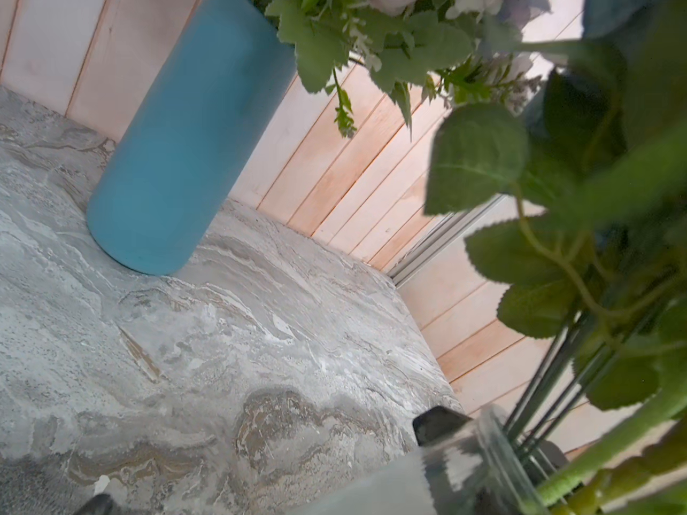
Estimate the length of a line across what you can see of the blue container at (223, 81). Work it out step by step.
Actual size ≈ 20.7 cm
Edges: (120, 262), (261, 14)
Size in pixels = √((261 - 120)² + (262 - 14)²) = 285 px
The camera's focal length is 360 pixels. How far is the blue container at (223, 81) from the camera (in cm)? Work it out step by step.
Depth = focal length × actual size / size in pixels = 360 × 20.7 / 285 = 26.1 cm
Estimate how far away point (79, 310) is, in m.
0.273
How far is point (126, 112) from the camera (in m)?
0.453
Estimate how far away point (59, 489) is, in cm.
20.3
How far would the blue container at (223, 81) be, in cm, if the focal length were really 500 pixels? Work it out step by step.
Depth = focal length × actual size / size in pixels = 500 × 20.7 / 285 = 36.3 cm
